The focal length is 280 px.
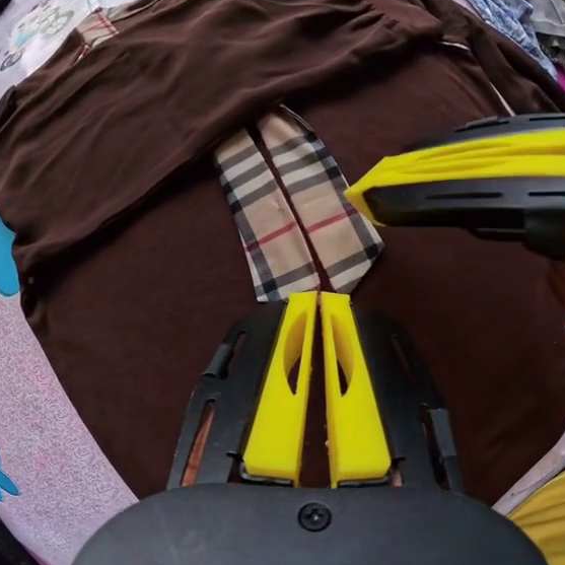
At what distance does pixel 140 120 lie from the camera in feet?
0.70

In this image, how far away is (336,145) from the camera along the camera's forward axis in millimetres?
217

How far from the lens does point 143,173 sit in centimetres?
21.1

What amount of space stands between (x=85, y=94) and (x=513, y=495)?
0.64m

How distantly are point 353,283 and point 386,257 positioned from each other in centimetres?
3.6

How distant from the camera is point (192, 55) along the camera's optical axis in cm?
20.6

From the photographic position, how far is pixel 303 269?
20.4cm

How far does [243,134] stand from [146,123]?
0.300 ft

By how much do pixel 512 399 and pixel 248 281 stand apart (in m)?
0.27

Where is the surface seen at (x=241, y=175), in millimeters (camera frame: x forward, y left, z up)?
(210, 32, 81)

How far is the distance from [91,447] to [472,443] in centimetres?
35.7

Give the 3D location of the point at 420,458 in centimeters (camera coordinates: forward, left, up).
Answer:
(5.7, -3.4, -4.4)

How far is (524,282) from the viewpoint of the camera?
0.21 metres

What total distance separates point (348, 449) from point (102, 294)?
0.734ft

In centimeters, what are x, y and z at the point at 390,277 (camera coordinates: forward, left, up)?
(20.9, -8.2, 0.5)

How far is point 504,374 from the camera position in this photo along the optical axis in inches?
8.09

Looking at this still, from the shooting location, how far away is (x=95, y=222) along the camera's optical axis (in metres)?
0.21

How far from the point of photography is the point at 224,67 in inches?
8.04
